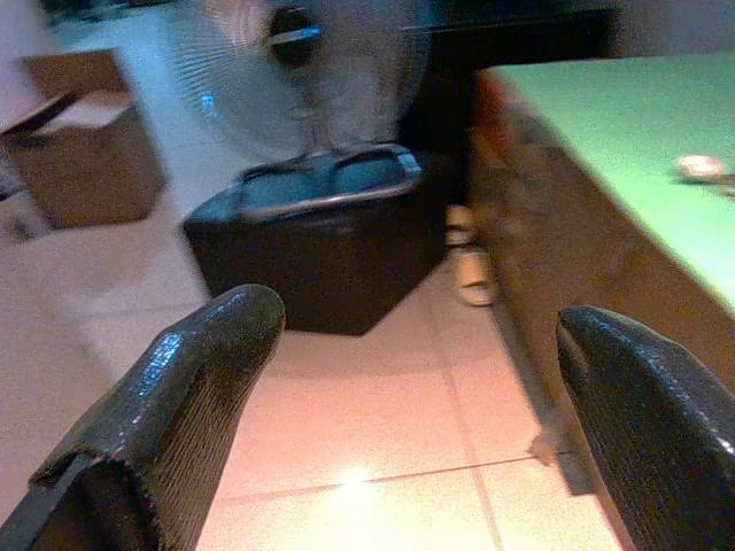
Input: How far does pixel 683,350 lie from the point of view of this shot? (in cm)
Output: ~7 cm
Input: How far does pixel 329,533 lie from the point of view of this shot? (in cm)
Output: ~75 cm
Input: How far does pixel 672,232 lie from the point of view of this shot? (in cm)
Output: ~43 cm
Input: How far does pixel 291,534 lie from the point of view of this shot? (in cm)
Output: ~75 cm
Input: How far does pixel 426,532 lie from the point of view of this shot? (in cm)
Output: ~74 cm
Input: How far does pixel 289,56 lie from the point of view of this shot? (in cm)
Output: ~77 cm
